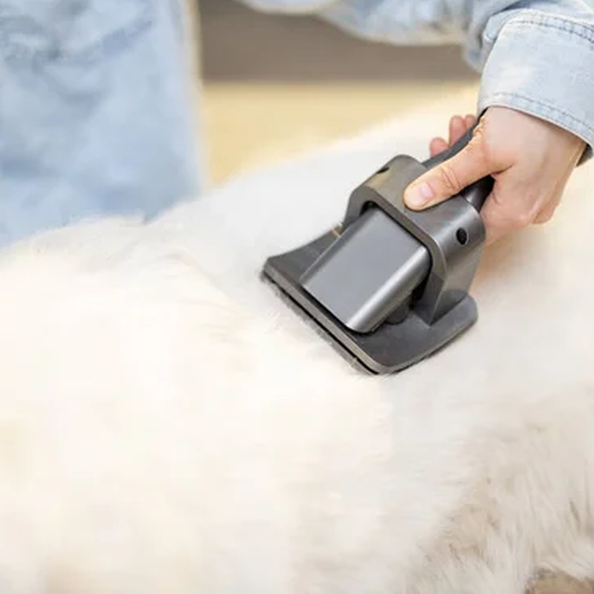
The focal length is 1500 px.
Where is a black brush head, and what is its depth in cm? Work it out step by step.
Pixel: (388, 269)
Endpoints: (324, 334), (491, 179)
Apparent size = sqrt((491 - 324)^2 + (334 - 179)^2) = 228 px
Physical size ≈ 16.0 cm
Depth = focal length * physical size / apparent size = 1500 * 16.0 / 228 = 105.3 cm
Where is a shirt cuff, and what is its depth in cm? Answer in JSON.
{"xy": [554, 74], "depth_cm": 105.9}
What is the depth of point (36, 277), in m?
0.984
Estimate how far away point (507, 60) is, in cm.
107.4
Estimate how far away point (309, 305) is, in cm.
105.5
